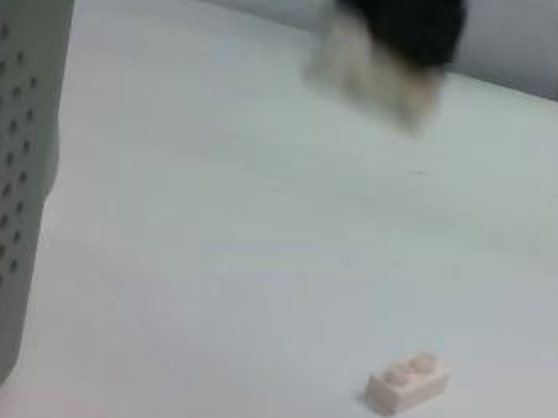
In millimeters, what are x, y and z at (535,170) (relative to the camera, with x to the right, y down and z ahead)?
(161, -24, 650)

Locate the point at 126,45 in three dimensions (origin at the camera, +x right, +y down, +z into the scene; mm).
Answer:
(-106, -114, 717)

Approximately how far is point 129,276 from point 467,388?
0.148m

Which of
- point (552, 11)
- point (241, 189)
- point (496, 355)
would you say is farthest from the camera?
point (552, 11)

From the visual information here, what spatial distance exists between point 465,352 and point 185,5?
476 mm

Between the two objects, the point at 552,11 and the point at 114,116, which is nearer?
the point at 114,116

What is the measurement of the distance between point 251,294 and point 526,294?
0.457 feet

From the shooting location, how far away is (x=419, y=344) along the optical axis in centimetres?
44.1

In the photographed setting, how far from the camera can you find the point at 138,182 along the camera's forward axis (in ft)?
1.734

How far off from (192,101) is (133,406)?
311mm

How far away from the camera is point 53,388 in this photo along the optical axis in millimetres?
369

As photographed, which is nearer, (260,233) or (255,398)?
(255,398)

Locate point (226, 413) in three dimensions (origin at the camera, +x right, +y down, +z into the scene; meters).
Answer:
(-0.019, 0.073, 0.374)

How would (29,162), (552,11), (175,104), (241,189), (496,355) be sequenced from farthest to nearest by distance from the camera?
1. (552,11)
2. (175,104)
3. (241,189)
4. (496,355)
5. (29,162)

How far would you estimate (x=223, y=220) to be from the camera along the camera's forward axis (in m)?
0.509

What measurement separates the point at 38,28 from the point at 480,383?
23.5 centimetres

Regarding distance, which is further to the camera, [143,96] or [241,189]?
[143,96]

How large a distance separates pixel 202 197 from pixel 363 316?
0.390ft

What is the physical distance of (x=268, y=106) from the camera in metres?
0.664

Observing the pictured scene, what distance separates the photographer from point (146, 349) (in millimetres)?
400

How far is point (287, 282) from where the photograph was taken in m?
0.466

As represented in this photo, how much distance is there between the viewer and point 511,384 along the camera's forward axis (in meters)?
0.425

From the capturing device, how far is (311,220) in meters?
0.528
